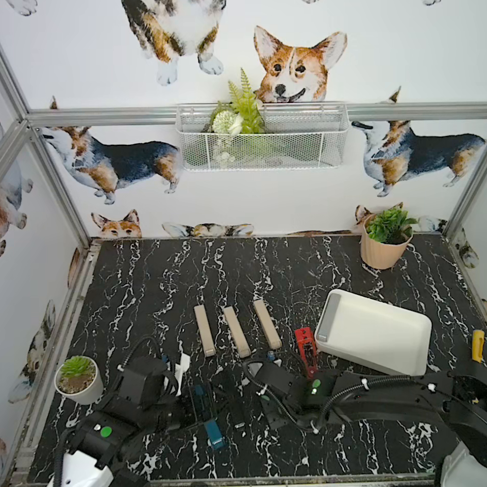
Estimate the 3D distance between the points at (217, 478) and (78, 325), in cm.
54.3
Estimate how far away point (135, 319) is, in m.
1.052
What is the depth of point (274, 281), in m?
1.128
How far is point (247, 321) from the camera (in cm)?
104.0
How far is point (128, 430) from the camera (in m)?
0.552
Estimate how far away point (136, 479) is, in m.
0.675
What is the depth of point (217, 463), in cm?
81.5
